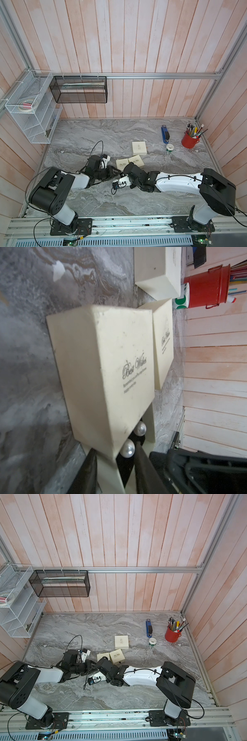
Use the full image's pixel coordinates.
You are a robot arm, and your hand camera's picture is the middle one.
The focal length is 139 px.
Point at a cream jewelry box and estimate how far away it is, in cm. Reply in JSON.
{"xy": [104, 375], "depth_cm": 6.8}
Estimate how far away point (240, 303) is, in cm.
53.1
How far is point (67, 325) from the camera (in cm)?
7.0
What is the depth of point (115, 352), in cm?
7.4
